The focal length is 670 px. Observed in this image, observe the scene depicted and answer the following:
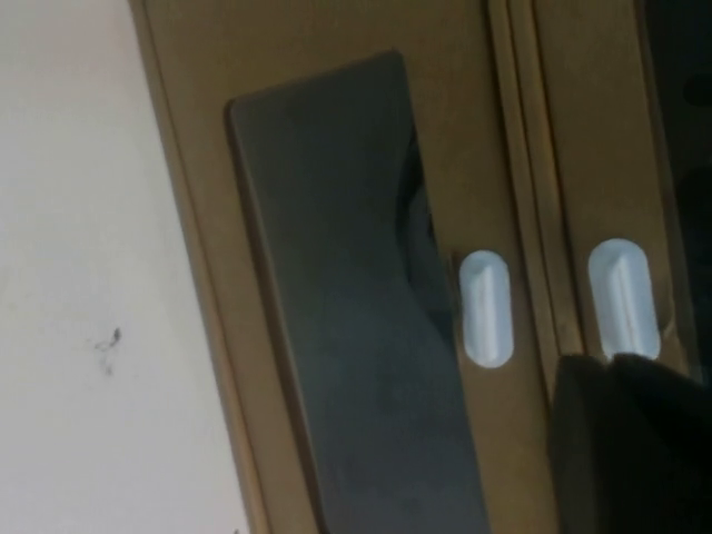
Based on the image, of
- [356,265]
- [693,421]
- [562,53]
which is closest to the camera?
[693,421]

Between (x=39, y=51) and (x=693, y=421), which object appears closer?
(x=693, y=421)

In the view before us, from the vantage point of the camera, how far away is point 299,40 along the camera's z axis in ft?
0.780

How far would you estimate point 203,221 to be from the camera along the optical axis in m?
0.273

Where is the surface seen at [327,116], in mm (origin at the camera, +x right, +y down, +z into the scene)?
(-7, -56, 239)

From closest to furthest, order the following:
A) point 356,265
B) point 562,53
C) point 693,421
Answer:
point 693,421
point 562,53
point 356,265

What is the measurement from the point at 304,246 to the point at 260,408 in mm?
74

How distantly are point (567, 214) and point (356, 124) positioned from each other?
7.8 cm

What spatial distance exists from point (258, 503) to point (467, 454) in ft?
0.329

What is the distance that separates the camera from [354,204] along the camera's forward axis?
0.792 feet

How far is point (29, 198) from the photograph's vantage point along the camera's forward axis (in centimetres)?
21.8

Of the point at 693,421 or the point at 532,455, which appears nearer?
the point at 693,421

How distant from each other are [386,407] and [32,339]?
0.124 m

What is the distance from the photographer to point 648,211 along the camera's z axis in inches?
7.86

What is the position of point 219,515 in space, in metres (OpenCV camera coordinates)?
(-0.051, 0.097, 0.272)

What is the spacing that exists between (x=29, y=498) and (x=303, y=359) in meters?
0.105

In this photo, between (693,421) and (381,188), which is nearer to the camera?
(693,421)

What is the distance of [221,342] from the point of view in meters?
0.280

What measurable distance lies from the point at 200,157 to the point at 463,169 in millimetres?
108

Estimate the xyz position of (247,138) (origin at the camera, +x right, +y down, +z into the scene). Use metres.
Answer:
(-0.038, -0.052, 0.256)

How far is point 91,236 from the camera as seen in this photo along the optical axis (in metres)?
0.237

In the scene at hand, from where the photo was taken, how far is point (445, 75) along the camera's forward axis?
0.711 feet

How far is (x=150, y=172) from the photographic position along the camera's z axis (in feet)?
0.874
